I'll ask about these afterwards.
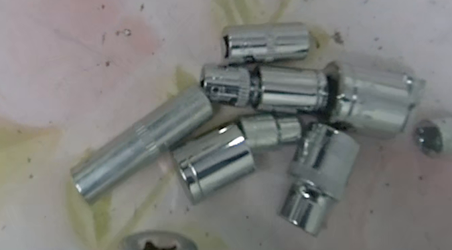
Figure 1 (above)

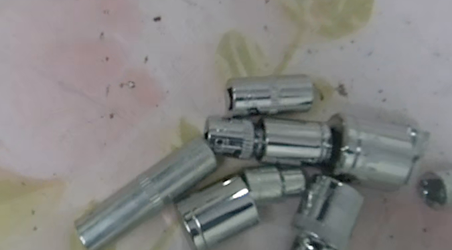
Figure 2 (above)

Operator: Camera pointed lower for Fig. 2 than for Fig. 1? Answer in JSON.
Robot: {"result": "no"}
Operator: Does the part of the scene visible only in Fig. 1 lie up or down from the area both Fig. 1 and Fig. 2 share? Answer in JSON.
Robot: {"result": "down"}
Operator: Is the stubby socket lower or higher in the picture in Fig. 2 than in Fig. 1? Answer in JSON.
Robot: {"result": "lower"}
